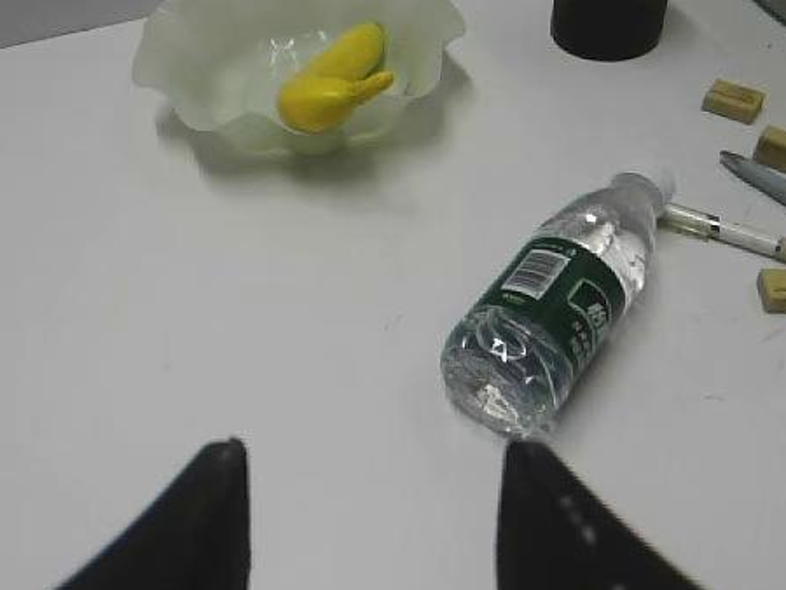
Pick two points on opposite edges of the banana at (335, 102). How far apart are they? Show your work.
Physical size ≈ 2.6 cm
Edges: (334, 77), (337, 124)
Size in the image = √((337 - 334)² + (124 - 77)²) = 47 px
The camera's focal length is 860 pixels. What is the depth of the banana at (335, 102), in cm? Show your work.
Distance = focal length · physical size / size in the image = 860 · 2.6 / 47 = 47.6 cm
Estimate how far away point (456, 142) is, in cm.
56.1
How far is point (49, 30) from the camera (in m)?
0.683
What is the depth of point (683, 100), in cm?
57.4
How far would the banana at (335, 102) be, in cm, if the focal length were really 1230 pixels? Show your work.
Distance = focal length · physical size / size in the image = 1230 · 2.6 / 47 = 68.0 cm
